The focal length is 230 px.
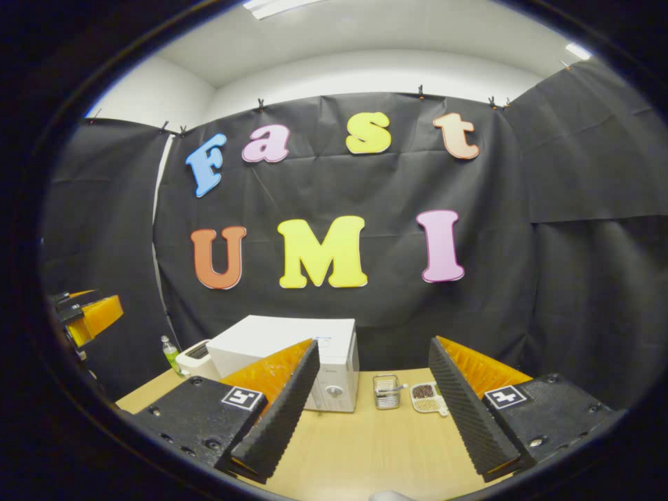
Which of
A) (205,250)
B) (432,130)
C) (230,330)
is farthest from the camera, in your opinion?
(205,250)

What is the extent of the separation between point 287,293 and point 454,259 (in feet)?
2.25

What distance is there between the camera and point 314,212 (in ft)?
2.96

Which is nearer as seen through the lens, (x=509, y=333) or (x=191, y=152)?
(x=509, y=333)

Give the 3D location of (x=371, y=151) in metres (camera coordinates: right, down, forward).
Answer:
(0.148, -0.483, 0.863)

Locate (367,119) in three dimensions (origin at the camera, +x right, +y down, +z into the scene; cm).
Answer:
(12.7, -69.1, 86.5)

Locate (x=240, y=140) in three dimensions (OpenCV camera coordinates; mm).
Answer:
(-467, -589, 882)

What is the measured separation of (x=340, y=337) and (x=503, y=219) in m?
0.79

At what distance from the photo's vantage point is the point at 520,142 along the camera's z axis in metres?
0.63

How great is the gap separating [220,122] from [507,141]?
143.2 centimetres

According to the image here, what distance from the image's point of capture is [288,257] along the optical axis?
907 mm

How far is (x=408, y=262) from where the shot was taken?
32.10 inches

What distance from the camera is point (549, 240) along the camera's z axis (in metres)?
0.55

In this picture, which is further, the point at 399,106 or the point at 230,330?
the point at 399,106

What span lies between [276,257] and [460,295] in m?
0.76

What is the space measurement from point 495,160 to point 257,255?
1.11 meters

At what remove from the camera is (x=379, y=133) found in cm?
85.4

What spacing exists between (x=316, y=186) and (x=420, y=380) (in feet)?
3.08

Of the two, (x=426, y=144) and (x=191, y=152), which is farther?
(x=191, y=152)

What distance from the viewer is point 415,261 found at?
809mm

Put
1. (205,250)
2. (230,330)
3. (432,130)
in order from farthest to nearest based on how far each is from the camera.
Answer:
(205,250) > (432,130) > (230,330)

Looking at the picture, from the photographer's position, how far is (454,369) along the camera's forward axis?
0.09 m

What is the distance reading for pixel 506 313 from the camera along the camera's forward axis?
0.69 metres
